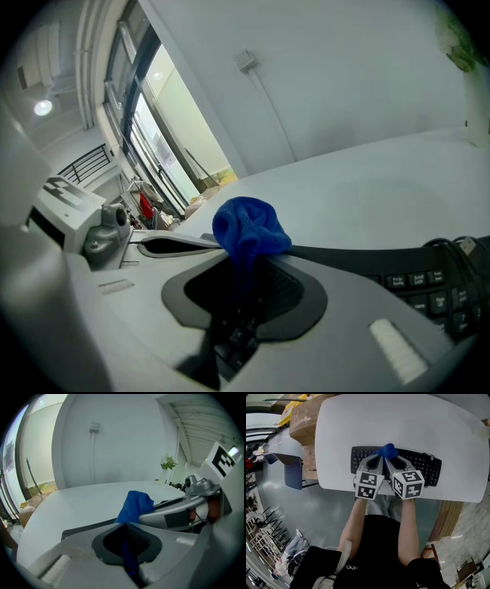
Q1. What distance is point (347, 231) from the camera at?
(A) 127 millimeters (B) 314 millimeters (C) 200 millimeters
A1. A

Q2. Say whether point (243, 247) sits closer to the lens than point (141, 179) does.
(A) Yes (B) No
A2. A

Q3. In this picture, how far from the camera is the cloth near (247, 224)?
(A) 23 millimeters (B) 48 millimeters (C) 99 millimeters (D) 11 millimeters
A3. C

